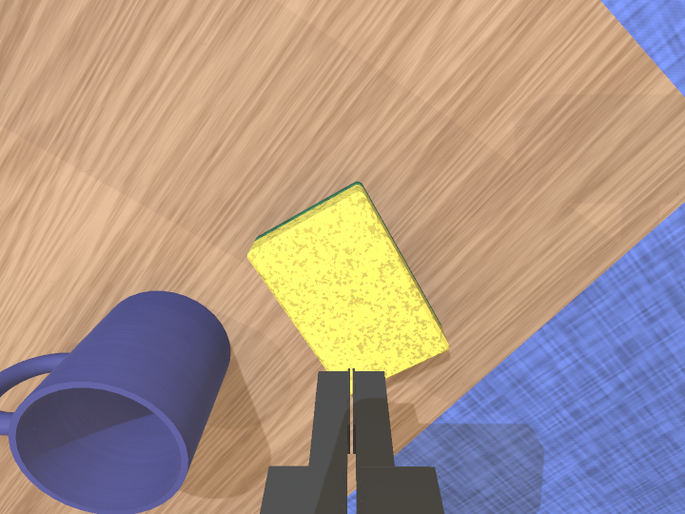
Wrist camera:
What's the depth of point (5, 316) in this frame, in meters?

Maybe 0.256 meters.

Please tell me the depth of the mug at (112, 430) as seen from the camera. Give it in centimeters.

It's roughly 24.0 centimeters from the lens.

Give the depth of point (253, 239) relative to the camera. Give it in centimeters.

About 23.8 centimeters from the camera.

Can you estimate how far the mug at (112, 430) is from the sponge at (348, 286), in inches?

It's about 5.9 inches.

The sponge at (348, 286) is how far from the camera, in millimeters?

The depth is 222 millimeters.

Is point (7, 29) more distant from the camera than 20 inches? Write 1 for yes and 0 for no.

0

